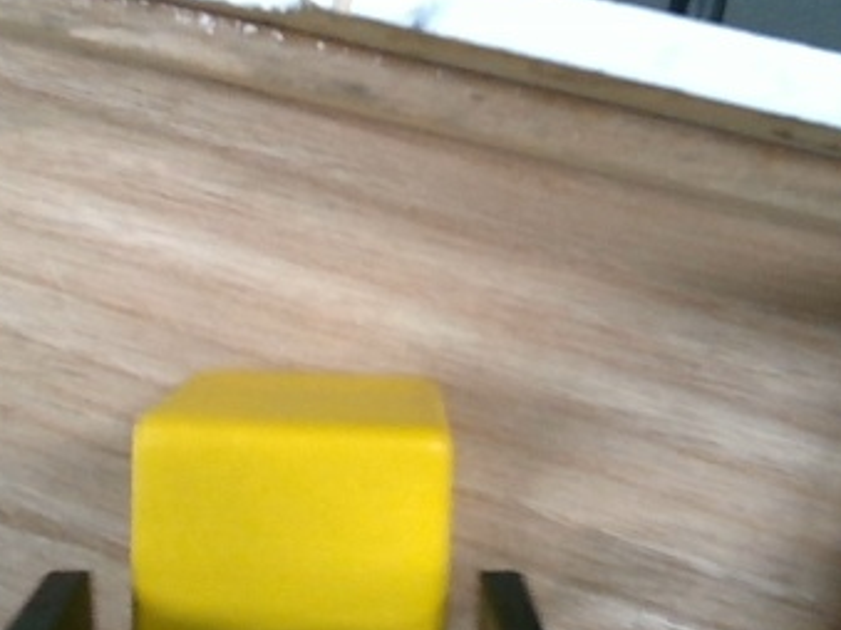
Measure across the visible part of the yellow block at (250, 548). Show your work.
Actual size ~ 4.8 cm
Opposite edges: (130, 544), (450, 557)
Apparent size = sqrt((450 - 130)**2 + (557 - 544)**2) = 320 px
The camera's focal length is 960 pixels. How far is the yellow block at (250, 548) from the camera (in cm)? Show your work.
Distance = focal length * actual size / apparent size = 960 * 4.8 / 320 = 14.4 cm
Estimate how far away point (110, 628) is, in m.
0.207
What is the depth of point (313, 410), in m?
0.154
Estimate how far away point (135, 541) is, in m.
0.144
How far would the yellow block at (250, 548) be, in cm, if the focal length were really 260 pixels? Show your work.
Distance = focal length * actual size / apparent size = 260 * 4.8 / 320 = 3.9 cm
